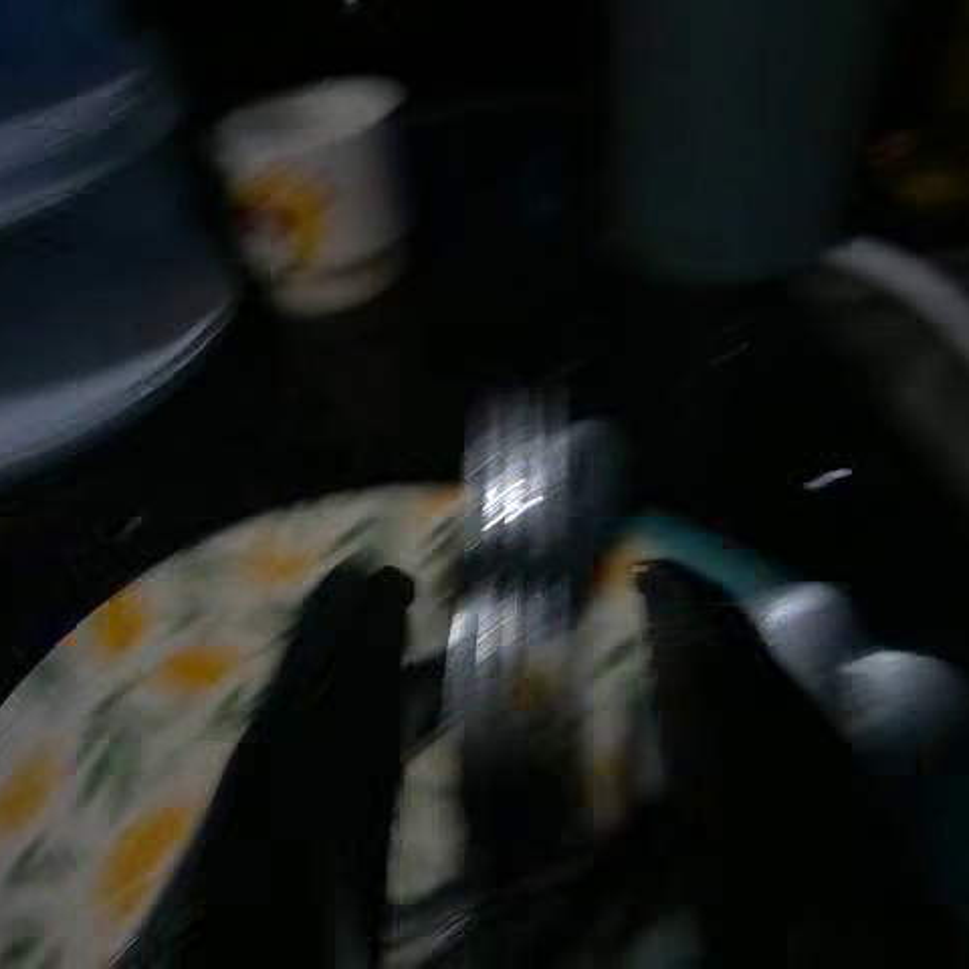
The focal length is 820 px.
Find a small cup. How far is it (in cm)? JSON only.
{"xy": [305, 156], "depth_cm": 36.0}
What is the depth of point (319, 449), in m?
0.308
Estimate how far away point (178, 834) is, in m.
0.175
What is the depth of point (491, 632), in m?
0.185
